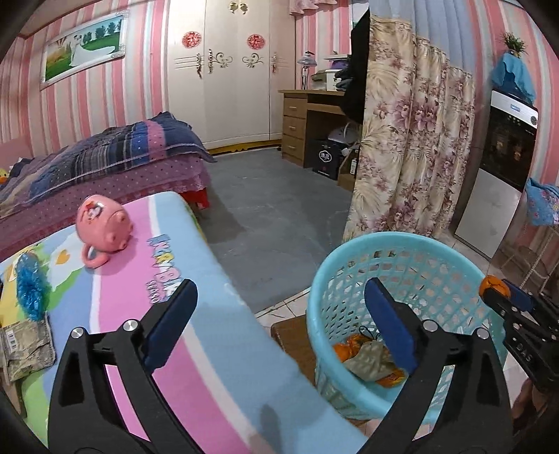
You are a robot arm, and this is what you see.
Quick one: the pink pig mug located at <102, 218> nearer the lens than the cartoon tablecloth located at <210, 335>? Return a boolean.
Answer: false
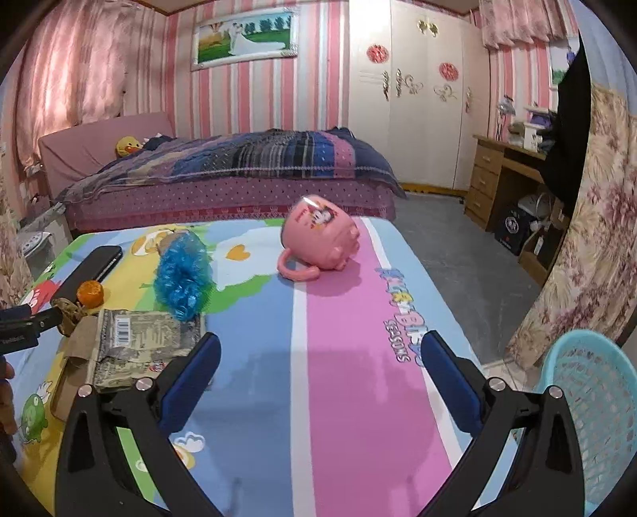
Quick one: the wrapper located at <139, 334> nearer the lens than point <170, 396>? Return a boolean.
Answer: false
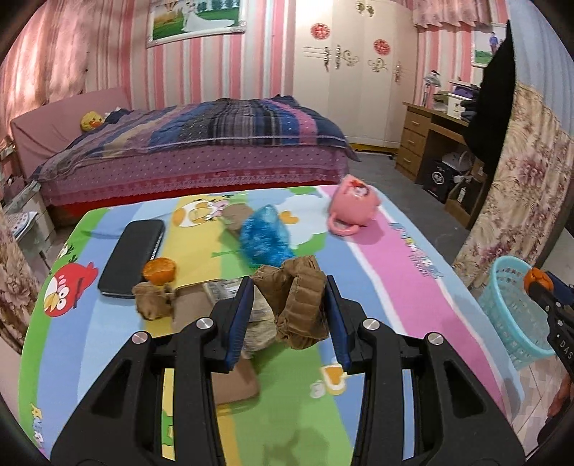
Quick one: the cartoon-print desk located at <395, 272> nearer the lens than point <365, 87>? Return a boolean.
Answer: true
